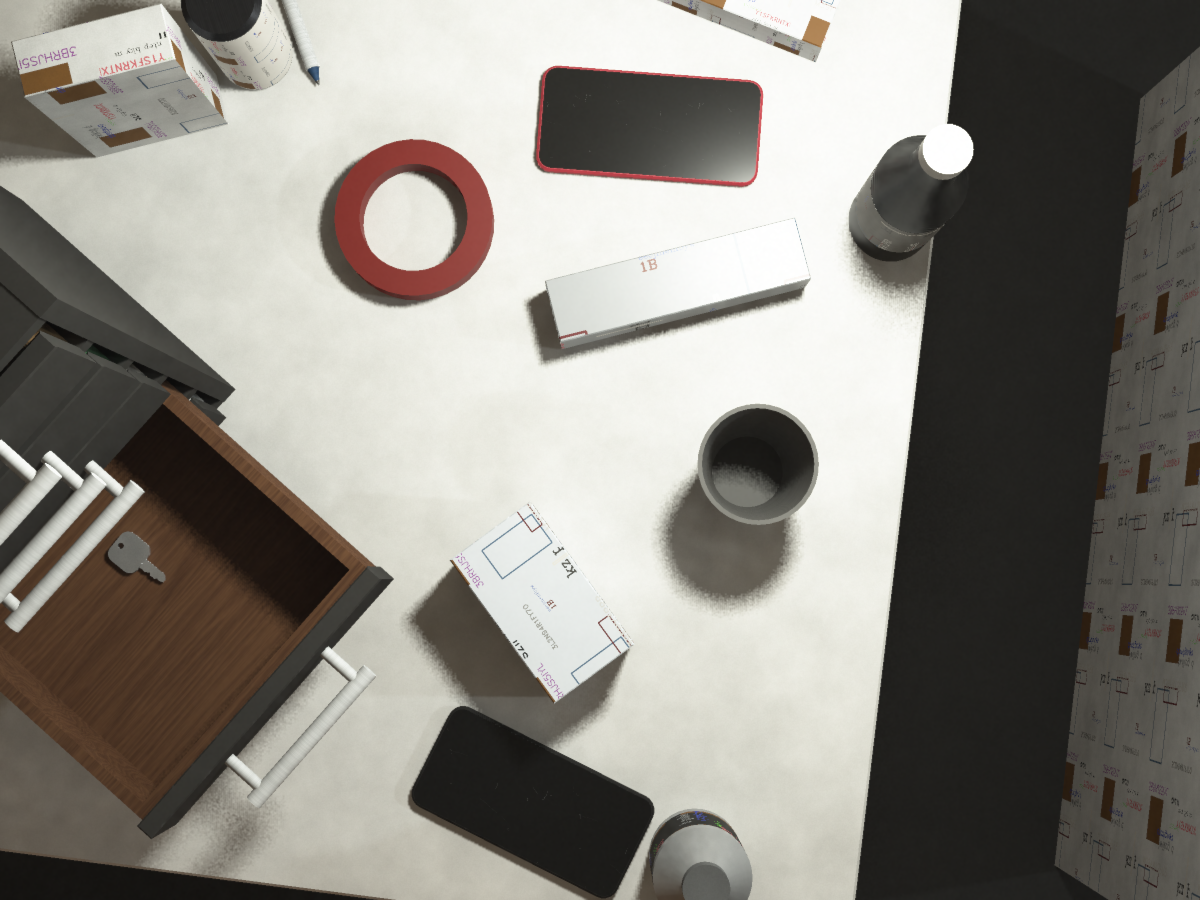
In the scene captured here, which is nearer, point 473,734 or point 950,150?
point 950,150

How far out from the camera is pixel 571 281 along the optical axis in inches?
52.68

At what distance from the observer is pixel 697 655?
4.473 feet

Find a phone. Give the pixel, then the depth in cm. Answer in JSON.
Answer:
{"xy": [649, 126], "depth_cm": 137.9}

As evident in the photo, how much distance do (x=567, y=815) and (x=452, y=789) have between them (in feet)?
0.270

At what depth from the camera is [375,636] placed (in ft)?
4.476

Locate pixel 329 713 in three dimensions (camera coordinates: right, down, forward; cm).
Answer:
(-17.0, 16.6, 121.9)

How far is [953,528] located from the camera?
2.175 metres

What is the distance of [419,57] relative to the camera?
139.1 cm

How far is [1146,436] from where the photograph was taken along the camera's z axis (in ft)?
6.561

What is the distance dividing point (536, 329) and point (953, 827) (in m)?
1.024

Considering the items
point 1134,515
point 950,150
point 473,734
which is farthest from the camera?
point 1134,515

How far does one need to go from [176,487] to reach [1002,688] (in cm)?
117.9

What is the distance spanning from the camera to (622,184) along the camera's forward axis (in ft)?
4.544

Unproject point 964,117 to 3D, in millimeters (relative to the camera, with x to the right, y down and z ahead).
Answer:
(416, -379, 2205)

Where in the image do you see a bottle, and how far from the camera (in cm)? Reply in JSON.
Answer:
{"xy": [911, 193], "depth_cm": 121.3}

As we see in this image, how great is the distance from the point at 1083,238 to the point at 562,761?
44.10 inches

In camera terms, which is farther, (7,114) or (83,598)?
(7,114)

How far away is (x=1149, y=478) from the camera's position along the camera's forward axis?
196.8 centimetres
